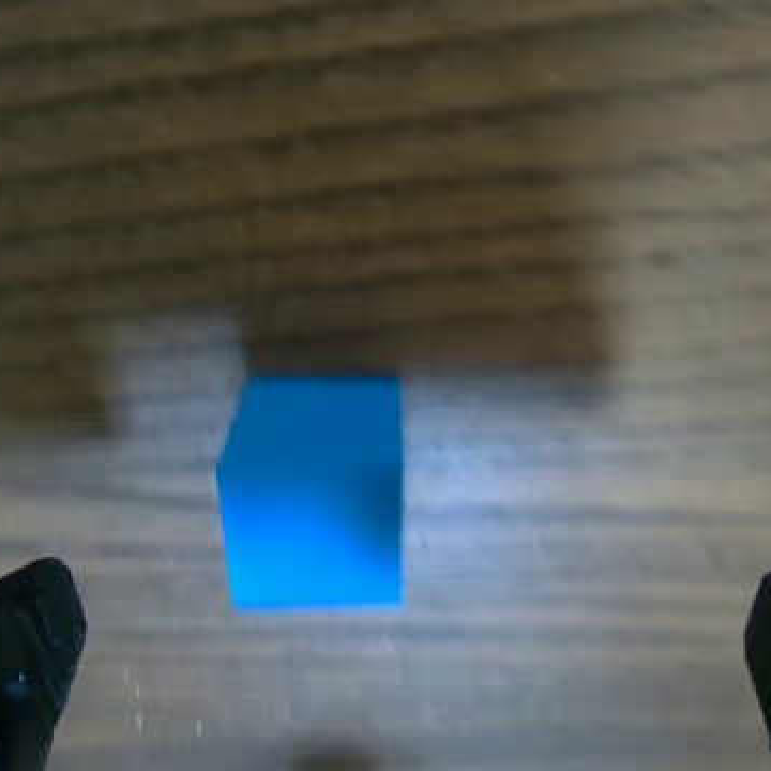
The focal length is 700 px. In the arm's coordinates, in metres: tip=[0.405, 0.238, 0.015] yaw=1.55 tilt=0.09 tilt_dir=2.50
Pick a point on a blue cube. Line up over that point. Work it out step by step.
Blue cube: at (315, 493)
Where the gripper would land: (410, 577)
Gap right in the image ≈ -0.013 m
Gap up in the image ≈ 0.014 m
Image right, in the arm's axes = (cos(yaw), sin(yaw)) = (cos(1.55), sin(1.55)) = (0.021, 1.000)
Image up, in the arm's axes = (-sin(yaw), cos(yaw)) = (-1.000, 0.021)
Move = gap right · image right + gap up · image up = -0.013 · (0.021, 1.000) + 0.014 · (-1.000, 0.021) = (-0.014, -0.013) m
Target = tip + move = (0.405, 0.238) + (-0.014, -0.013) = (0.391, 0.225) m
Length of the move = √((-0.014)² + (-0.013)²) = 0.019 m
Lined up before the move (within 0.02 m)? 0.019 < 0.02, so yes
